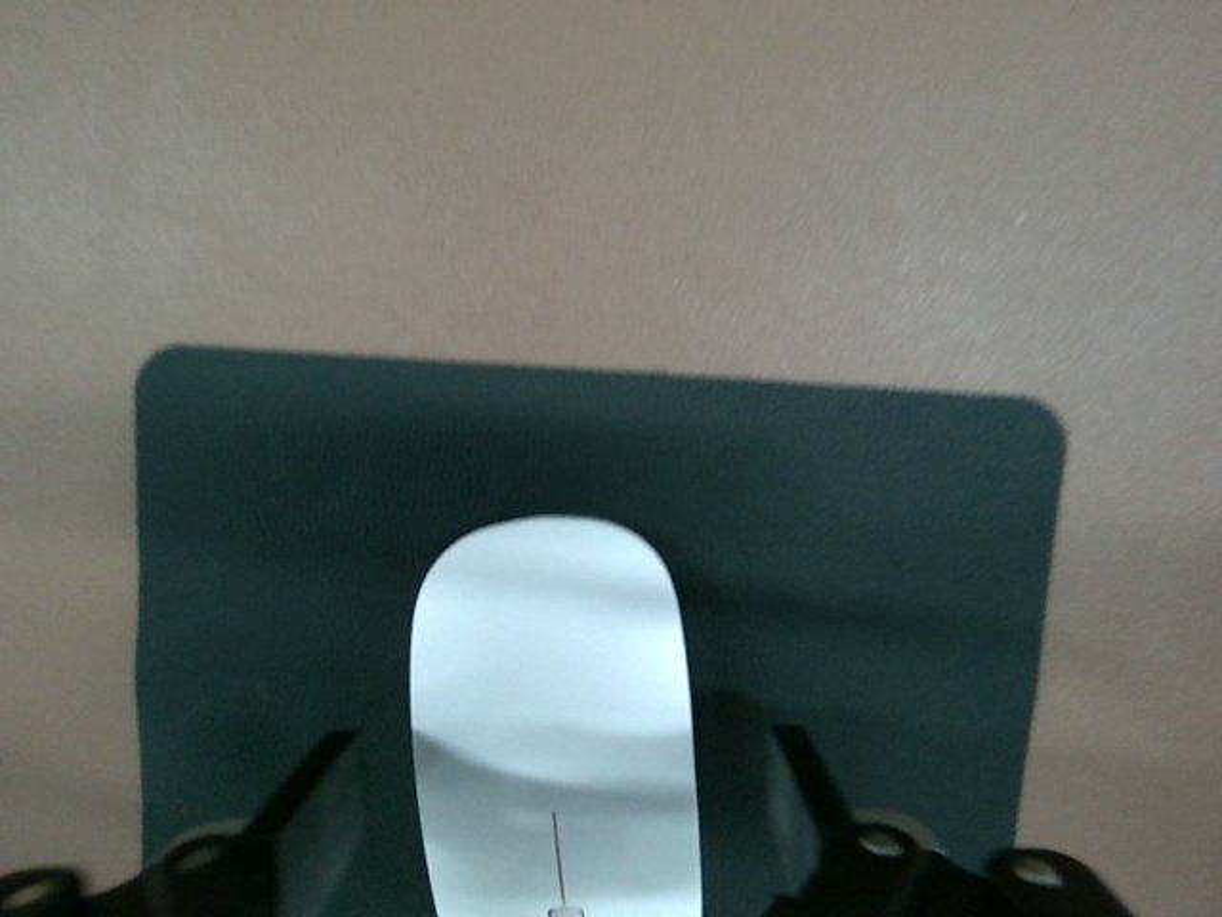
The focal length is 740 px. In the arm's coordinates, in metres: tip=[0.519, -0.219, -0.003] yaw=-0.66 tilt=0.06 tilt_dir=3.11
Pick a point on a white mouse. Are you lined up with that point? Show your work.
White mouse: pixel (554, 709)
Going straight down, the gripper lands at: (570, 746)
Error right in the image ≈ -0.003 m
Error up in the image ≈ 0.010 m
Image right, in the arm's axes = (cos(yaw), sin(yaw)) = (cos(-0.66), sin(-0.66)) = (0.790, -0.613)
Image up, in the arm's axes = (-sin(yaw), cos(yaw)) = (0.613, 0.790)
Move = error right × image right + error up × image up = -0.003 × (0.790, -0.613) + 0.010 × (0.613, 0.790) = (0.004, 0.010) m
Goal = tip + move = (0.519, -0.219) + (0.004, 0.010) = (0.523, -0.209) m
Distance to move = √(0.004² + 0.010²) = 0.011 m
Lined up (within 0.02 m)? 0.011 < 0.02, so yes
